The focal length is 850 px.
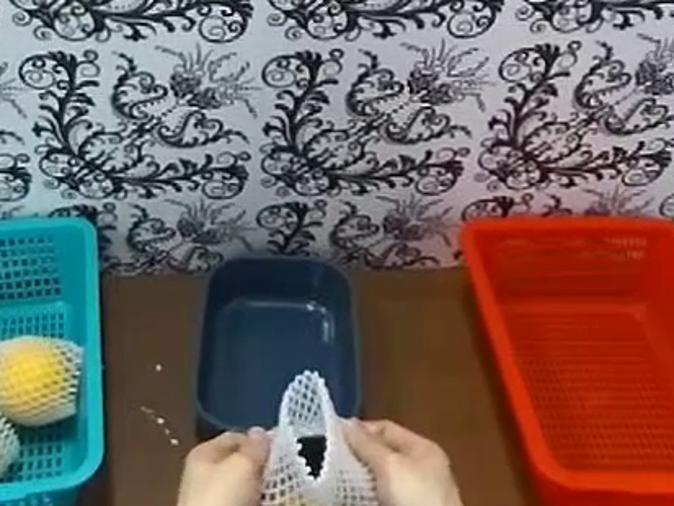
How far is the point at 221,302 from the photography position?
3.092ft

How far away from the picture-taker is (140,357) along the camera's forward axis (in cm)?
92.5

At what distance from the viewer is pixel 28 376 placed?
79.0cm

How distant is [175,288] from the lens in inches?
38.89

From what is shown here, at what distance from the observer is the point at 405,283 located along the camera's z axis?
3.254 feet

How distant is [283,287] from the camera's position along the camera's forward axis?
95.4 centimetres

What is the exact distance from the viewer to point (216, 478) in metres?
0.61

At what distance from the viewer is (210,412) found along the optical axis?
838 millimetres
